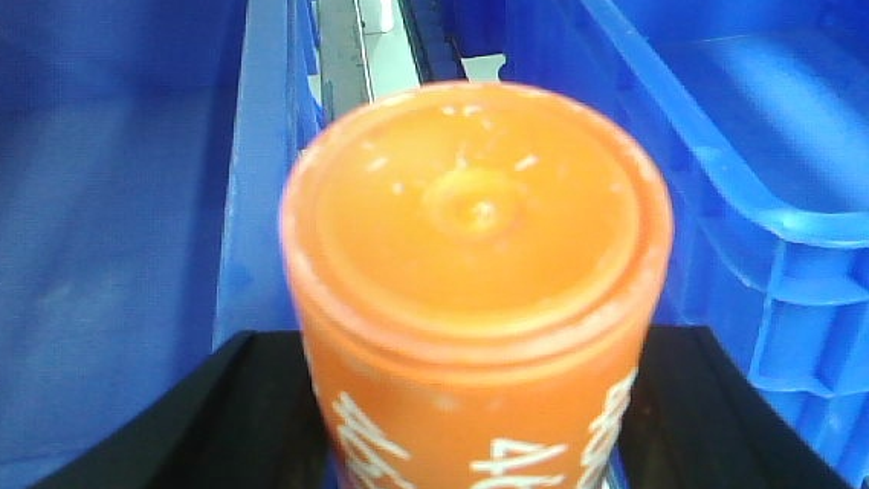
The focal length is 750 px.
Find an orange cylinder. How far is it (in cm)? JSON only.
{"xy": [475, 229], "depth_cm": 8.6}
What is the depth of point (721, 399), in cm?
9.2
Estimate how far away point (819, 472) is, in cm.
7.8
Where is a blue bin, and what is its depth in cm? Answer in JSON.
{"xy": [761, 12], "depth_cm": 62.9}
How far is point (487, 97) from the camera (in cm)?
10.1
